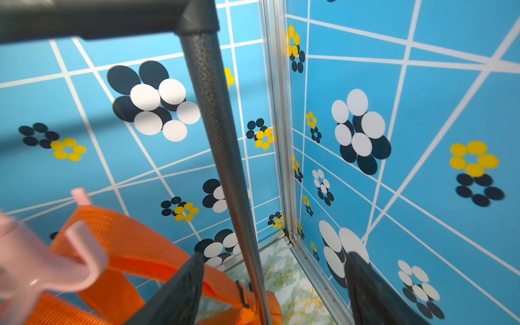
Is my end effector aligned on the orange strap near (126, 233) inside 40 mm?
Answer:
no
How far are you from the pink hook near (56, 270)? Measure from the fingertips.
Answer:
101 mm
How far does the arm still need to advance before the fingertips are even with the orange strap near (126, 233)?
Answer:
19 mm
